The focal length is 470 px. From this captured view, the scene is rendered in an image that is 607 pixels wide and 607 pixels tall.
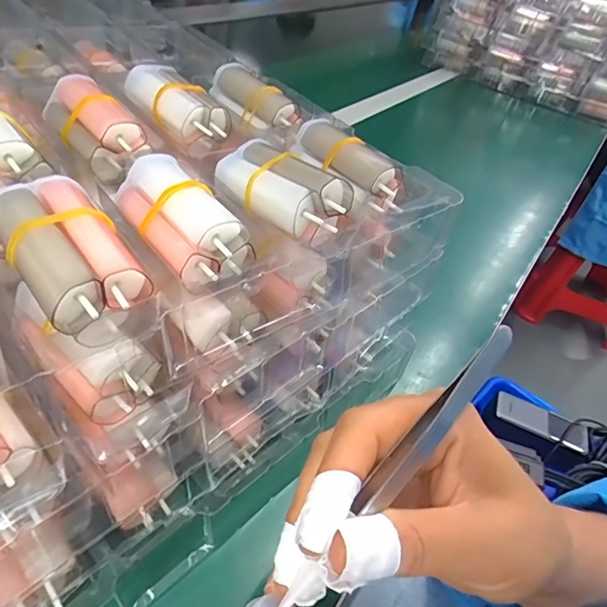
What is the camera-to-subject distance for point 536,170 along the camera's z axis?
0.864 meters

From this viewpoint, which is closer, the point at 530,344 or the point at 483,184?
the point at 483,184

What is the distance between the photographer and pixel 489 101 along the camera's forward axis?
89.0 cm

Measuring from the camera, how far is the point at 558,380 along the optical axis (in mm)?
1513

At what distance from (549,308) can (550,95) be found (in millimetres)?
805

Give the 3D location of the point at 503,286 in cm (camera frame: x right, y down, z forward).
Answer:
(18.9, -1.6, 44.2)

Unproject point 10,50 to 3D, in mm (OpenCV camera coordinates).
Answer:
(-237, -205, 379)

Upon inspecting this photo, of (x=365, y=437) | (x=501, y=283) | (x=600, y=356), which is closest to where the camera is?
(x=365, y=437)

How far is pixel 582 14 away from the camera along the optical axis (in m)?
0.830

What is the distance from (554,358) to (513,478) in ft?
4.969

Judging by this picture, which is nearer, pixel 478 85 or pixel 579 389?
pixel 478 85

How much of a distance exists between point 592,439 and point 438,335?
408 millimetres

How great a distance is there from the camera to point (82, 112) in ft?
0.788

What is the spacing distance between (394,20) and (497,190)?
1.333 meters

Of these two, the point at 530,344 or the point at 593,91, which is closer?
the point at 593,91

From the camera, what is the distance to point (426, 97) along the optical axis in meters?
0.848

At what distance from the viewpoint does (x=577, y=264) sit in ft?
4.560

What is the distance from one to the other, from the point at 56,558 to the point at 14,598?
18mm

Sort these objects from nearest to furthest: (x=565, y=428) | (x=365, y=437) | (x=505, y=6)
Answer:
(x=365, y=437) → (x=565, y=428) → (x=505, y=6)

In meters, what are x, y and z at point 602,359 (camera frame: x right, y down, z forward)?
(0.957, 0.180, 1.499)

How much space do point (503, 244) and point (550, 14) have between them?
0.607 m

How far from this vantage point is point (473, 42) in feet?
2.803

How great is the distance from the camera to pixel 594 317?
4.922ft
